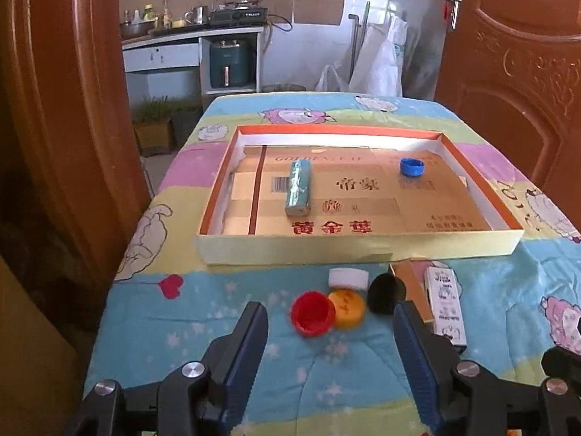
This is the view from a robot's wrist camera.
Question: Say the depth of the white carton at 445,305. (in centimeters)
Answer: 22.5 cm

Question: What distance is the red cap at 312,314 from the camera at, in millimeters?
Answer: 213 mm

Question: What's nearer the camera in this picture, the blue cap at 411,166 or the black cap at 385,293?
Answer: The black cap

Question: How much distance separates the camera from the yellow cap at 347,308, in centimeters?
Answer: 21.8 cm

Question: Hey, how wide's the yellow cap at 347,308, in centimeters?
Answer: 2.3 cm

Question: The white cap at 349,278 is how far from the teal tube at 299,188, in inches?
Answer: 5.1 in

